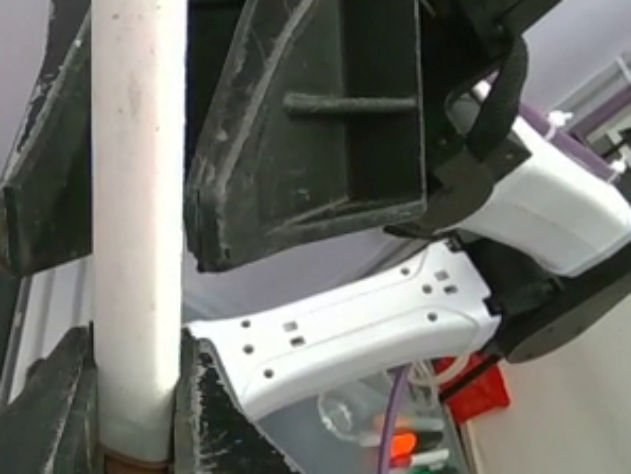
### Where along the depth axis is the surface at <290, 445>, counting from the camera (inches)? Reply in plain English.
Along the camera's viewing axis, the surface at <290, 445> is 30.8 in out.

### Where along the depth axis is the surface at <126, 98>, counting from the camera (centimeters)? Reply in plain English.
Measured from the camera, the surface at <126, 98> is 10.6 cm away.

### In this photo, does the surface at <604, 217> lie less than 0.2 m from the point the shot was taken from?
Nope.

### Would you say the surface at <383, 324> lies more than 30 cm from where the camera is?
Yep.

